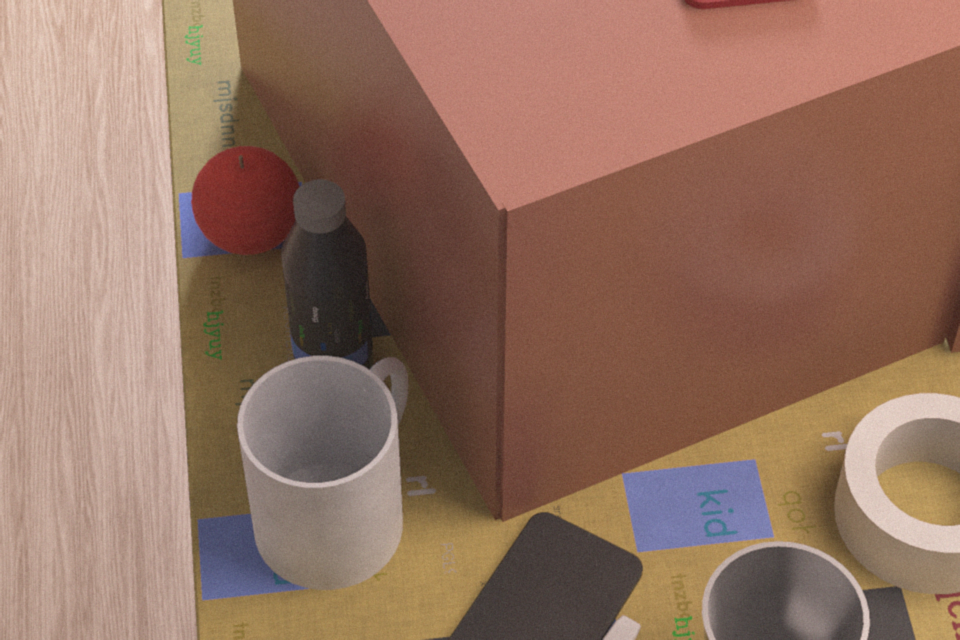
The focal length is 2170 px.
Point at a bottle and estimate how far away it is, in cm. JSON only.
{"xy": [327, 278], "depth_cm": 128.4}
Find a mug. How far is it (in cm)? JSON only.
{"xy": [321, 444], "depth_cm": 132.0}
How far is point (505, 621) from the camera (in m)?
1.266
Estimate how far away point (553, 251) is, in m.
1.126
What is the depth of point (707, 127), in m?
1.116
